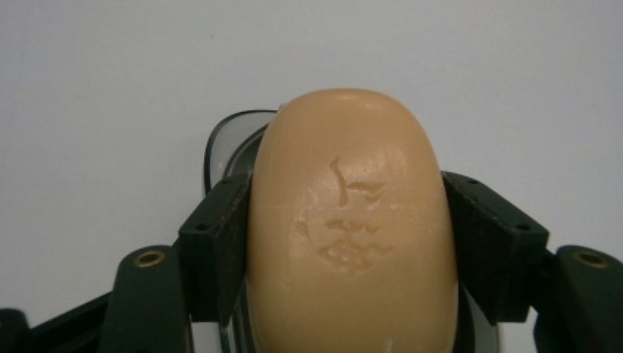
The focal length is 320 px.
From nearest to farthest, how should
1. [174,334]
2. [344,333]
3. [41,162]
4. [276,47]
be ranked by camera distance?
[174,334], [344,333], [41,162], [276,47]

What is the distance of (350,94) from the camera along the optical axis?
0.294 ft

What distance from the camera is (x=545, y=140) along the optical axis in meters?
0.20

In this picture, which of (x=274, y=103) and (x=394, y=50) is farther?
(x=394, y=50)

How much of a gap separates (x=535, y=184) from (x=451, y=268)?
145mm

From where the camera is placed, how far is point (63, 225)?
16.3 centimetres

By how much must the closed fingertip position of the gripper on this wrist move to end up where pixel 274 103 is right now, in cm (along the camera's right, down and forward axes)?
(-3.5, -5.6, 9.8)

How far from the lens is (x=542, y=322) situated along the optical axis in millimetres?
65

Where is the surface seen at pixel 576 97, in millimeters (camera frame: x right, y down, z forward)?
(187, -56, 223)

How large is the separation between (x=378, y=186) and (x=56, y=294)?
159mm

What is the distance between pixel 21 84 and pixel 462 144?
29.2cm

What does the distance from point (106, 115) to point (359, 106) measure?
0.606ft

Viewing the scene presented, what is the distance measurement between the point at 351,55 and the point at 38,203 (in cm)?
21.6

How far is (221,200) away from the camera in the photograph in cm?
7.9

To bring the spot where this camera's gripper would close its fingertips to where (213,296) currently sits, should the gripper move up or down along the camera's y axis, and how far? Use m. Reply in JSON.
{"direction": "down", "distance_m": 0.018}

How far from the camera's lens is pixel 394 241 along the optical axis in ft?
0.24

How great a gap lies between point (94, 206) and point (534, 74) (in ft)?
0.99

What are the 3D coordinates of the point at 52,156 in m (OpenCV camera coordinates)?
(-0.151, -0.012, 0.185)

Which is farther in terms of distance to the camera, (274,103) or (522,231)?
(274,103)

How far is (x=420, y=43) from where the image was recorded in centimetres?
24.9

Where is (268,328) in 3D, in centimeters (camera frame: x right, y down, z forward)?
(-1.0, 3.4, 7.2)

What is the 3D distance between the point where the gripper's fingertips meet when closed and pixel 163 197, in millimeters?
108

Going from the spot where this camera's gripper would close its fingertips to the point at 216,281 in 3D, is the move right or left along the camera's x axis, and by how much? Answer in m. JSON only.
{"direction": "left", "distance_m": 0.030}

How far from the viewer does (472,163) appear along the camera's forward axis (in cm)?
19.1

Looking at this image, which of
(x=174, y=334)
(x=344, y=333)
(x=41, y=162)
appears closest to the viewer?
(x=174, y=334)

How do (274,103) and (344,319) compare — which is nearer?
(344,319)

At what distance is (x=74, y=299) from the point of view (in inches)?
5.72
